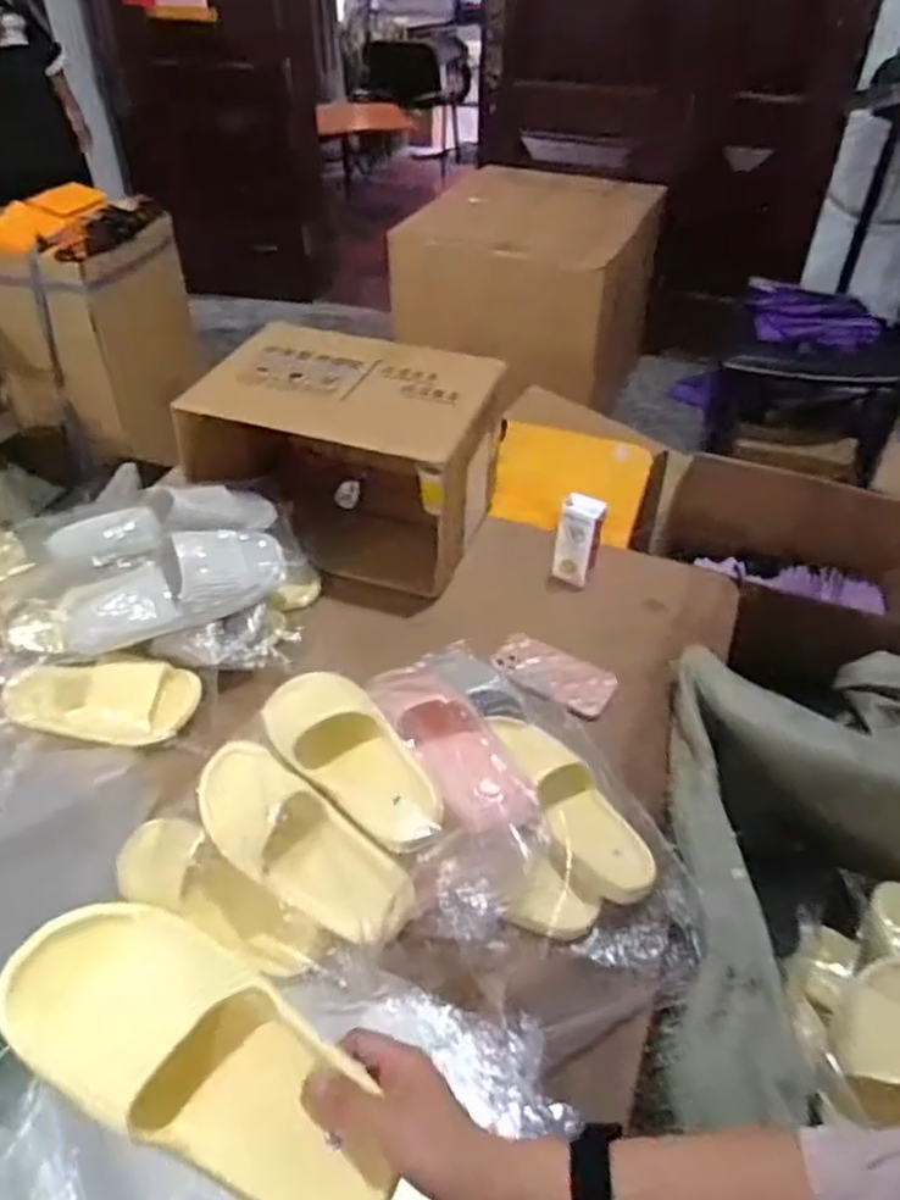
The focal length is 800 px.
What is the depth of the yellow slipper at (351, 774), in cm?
79.4
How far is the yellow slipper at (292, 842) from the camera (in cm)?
77.8
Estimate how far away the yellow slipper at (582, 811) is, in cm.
87.8
